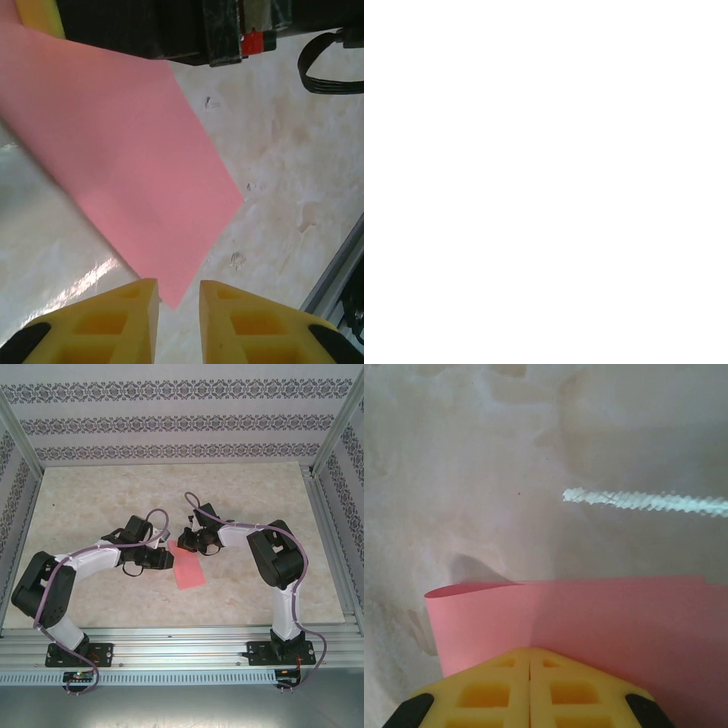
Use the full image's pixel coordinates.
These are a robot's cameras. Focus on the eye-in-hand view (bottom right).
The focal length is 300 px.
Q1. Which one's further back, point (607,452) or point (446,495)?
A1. point (446,495)

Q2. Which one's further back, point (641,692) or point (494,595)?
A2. point (494,595)

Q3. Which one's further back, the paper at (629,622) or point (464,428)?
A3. point (464,428)

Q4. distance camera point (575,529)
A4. around 77 millimetres

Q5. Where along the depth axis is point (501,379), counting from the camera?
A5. around 82 millimetres

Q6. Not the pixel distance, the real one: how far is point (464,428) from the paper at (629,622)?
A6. around 76 millimetres

